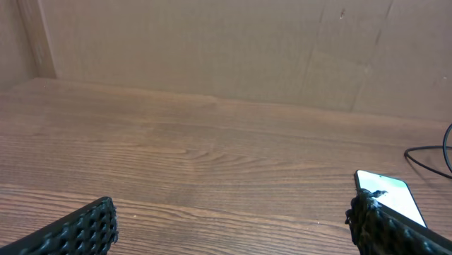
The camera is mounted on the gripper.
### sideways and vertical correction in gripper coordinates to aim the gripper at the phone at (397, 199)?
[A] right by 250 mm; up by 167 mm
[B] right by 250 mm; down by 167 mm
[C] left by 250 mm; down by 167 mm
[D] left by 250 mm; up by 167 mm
[B]

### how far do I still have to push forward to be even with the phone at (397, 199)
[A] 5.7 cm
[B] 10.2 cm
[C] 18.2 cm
[C]

